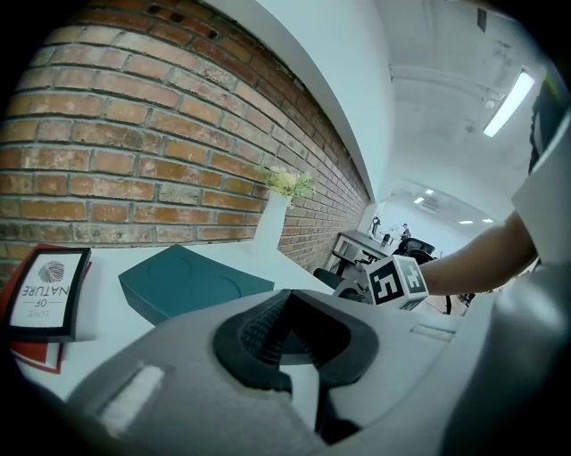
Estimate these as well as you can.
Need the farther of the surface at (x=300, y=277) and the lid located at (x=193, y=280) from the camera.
surface at (x=300, y=277)

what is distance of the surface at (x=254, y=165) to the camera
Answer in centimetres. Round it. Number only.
45

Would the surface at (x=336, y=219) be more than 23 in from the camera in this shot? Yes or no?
Yes

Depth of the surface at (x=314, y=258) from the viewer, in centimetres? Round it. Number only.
131

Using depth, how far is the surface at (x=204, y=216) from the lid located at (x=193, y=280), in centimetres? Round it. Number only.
25

